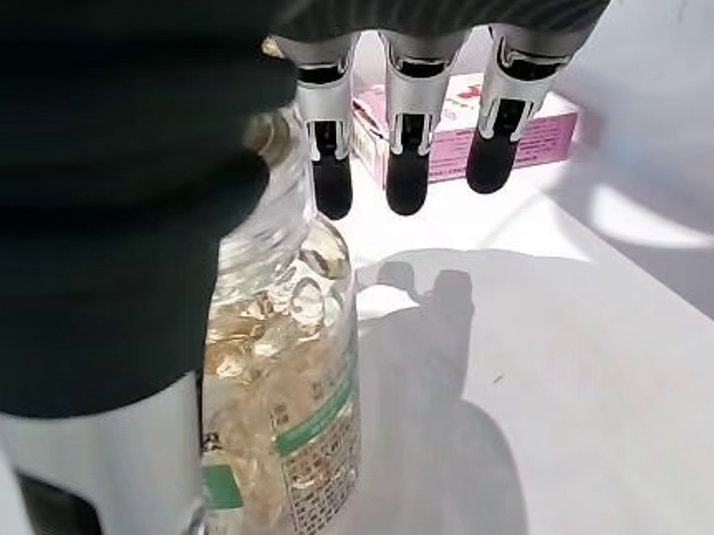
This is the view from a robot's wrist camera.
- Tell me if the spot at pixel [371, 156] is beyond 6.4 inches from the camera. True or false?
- True.
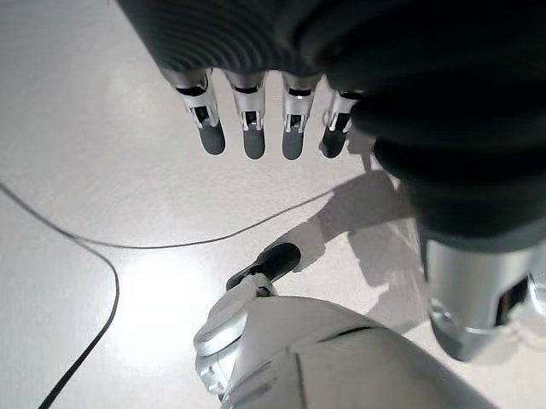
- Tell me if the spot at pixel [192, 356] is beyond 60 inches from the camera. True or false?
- False.
